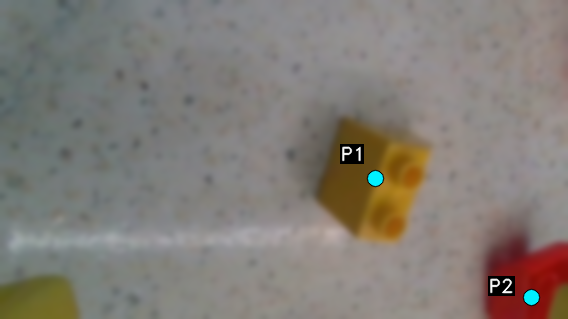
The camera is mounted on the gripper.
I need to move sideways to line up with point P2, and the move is 95mm to the right.
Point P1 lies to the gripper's right.
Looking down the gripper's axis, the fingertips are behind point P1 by 52mm.
